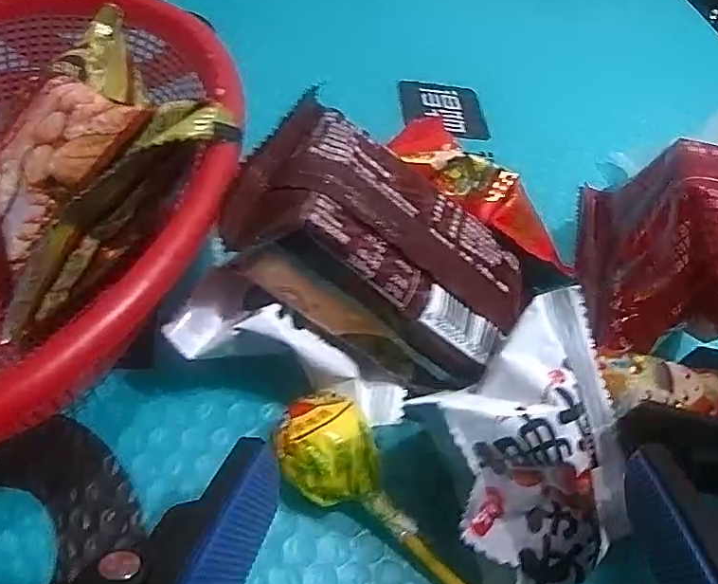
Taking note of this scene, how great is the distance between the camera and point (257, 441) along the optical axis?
0.376 feet

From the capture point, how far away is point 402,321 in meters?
0.14

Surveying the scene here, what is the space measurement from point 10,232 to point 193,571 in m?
0.10

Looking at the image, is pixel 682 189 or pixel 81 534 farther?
pixel 682 189

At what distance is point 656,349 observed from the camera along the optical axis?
16.5cm

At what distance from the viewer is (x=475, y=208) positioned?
0.588 ft

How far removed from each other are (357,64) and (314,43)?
0.089ft

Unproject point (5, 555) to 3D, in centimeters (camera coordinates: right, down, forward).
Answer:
(-9.7, 6.8, 12.3)

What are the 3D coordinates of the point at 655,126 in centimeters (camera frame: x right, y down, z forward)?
(15.5, -8.9, 27.0)

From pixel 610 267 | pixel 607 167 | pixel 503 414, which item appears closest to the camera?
pixel 503 414

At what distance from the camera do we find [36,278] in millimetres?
133

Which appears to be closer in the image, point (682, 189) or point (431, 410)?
point (431, 410)

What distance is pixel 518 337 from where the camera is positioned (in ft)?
0.43

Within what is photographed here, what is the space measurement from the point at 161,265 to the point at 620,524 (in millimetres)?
122

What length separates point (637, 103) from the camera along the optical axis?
28.0 centimetres

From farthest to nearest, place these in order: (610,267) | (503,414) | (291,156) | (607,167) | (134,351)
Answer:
(607,167) → (610,267) → (134,351) → (291,156) → (503,414)

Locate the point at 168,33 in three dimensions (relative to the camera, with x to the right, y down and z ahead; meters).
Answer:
(-0.065, -0.083, 0.170)

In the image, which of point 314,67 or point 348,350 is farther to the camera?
point 314,67

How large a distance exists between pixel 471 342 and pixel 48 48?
7.50 inches

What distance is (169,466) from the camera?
0.14 metres

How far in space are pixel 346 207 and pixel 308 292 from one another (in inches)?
0.84

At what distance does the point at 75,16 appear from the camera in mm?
180

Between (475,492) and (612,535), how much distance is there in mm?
40
